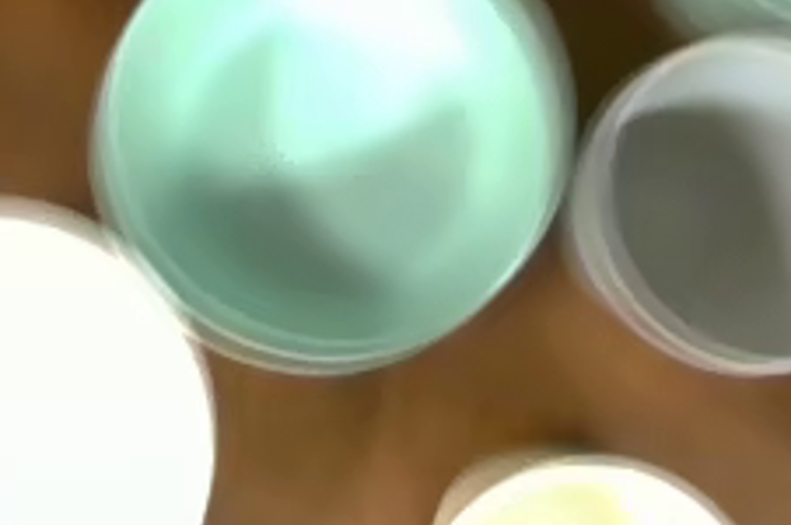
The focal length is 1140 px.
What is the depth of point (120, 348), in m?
0.32
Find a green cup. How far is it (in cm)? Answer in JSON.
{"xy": [334, 103], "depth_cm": 34.2}
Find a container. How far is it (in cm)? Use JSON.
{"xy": [761, 180], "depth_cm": 30.1}
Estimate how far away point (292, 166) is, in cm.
34.0
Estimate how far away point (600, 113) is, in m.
0.34
